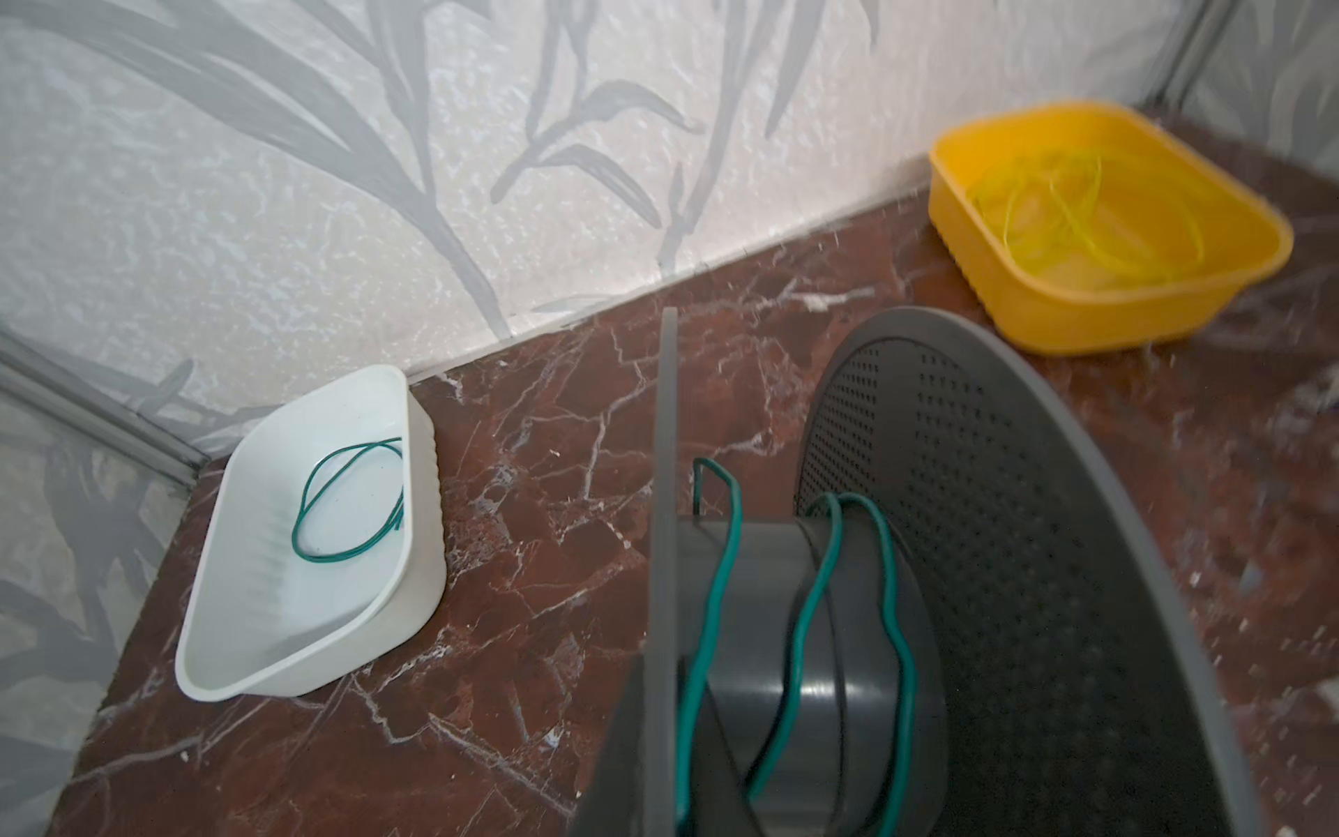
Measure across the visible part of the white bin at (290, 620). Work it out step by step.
True span ~ 24.4 cm
Edge pixels: (296, 400), (315, 688)
Span in pixels = sqrt((315 - 296)**2 + (688 - 400)**2) = 289 px
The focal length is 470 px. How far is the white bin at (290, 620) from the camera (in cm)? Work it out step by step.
Distance = focal length * true span / span in pixels = 470 * 24.4 / 289 = 39.7 cm
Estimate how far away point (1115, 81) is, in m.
0.540
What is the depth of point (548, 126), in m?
0.424
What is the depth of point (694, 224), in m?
0.525
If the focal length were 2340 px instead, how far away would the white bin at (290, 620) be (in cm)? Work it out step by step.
Distance = focal length * true span / span in pixels = 2340 * 24.4 / 289 = 197.6 cm
